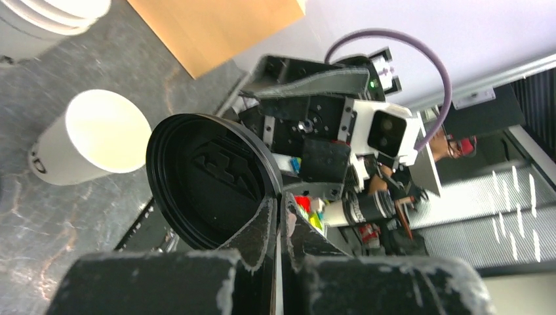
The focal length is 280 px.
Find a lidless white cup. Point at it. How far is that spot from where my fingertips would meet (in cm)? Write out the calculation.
Where the fingertips would meet: at (278, 193), depth ≈ 14.9 cm
Lidless white cup: at (109, 132), depth ≈ 33.7 cm
Ahead = object depth − fingertip depth = 33.7 − 14.9 = 18.8 cm
Right of the fingertips ≈ -20.6 cm
Down from the fingertips ≈ -4.9 cm
Total distance = √(ahead² + right² + down²) = √(18.8² + (-20.6)² + (-4.9)²) = 28.3 cm
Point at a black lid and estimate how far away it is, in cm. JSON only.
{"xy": [213, 170], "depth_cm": 16.9}
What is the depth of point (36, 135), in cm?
32.4
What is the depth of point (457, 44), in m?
0.714
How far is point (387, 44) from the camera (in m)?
0.729
